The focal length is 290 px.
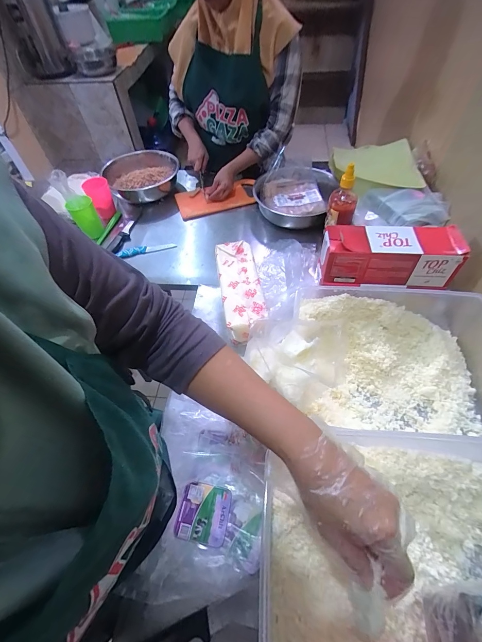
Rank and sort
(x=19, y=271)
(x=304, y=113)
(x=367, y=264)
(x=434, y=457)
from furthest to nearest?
1. (x=304, y=113)
2. (x=367, y=264)
3. (x=434, y=457)
4. (x=19, y=271)

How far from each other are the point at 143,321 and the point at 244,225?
71.1cm

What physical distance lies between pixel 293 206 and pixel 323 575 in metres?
0.863

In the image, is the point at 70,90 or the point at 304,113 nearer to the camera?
the point at 70,90

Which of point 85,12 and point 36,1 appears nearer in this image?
point 36,1

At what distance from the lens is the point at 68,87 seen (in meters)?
1.508

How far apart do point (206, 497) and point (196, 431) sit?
0.356 ft

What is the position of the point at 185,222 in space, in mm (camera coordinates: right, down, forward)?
(-181, -319, 953)

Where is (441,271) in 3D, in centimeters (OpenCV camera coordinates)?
(40.6, -10.1, 59.7)

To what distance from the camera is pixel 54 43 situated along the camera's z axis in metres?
1.428

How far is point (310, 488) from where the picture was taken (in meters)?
0.264

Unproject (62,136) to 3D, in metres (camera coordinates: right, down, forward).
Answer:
(-1.041, -1.074, 1.712)

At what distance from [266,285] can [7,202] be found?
1.983 ft

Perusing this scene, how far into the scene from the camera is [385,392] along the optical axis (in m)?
0.572

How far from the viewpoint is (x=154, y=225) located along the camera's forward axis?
37.47 inches

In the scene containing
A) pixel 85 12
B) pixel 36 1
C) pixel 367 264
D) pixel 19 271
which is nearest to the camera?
pixel 19 271

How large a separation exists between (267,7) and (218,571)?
1.315 meters

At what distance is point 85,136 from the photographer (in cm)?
170.2

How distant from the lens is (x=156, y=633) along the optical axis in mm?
397

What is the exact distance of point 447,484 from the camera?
0.388 metres

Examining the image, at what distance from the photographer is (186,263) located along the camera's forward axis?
87.0cm

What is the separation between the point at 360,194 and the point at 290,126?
357 millimetres

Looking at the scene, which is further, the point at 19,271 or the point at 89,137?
the point at 89,137
